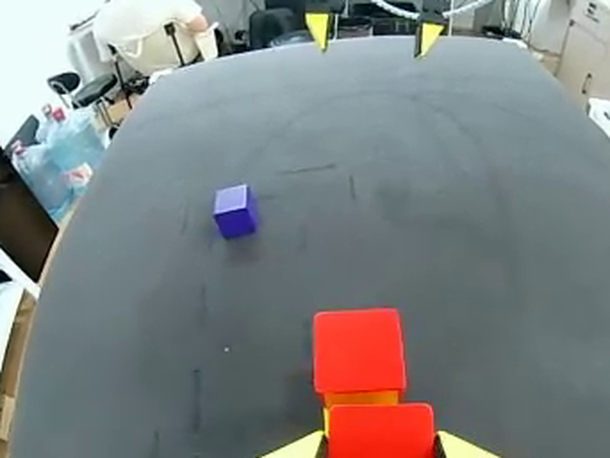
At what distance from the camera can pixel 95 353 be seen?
279 mm

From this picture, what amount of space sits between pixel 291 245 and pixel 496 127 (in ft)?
0.91

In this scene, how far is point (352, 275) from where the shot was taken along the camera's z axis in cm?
28.6

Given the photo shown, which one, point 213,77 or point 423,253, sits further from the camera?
point 213,77

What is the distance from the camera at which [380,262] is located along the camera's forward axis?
0.947ft

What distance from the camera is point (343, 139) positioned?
40.3cm

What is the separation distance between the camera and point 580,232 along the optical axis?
0.906 feet

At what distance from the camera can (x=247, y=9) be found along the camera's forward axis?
229.6 cm

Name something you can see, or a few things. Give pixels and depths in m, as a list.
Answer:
- red cube (380, 449): 0.089 m

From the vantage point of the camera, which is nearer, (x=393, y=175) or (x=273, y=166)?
(x=393, y=175)

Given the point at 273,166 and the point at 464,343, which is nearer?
the point at 464,343

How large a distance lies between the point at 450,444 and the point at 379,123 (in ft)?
1.25

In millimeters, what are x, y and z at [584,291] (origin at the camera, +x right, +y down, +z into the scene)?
(222, 43, 238)

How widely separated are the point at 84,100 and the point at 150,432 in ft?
7.25

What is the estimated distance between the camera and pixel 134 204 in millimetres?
396

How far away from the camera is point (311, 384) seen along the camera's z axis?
9.22 inches

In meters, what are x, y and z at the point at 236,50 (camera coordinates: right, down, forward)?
(-0.528, -1.267, 2.432)

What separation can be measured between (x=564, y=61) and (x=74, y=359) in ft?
7.59
